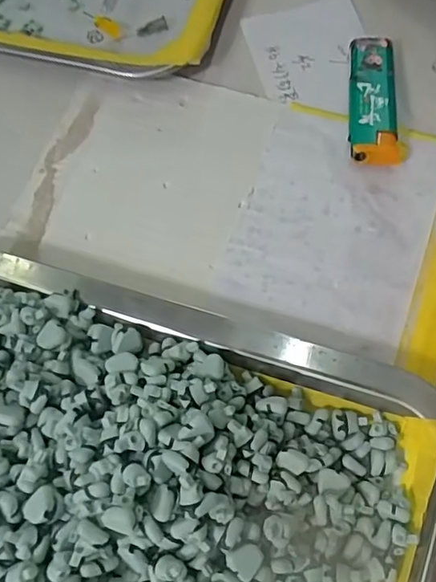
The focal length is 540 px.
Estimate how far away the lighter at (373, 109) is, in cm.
26.9
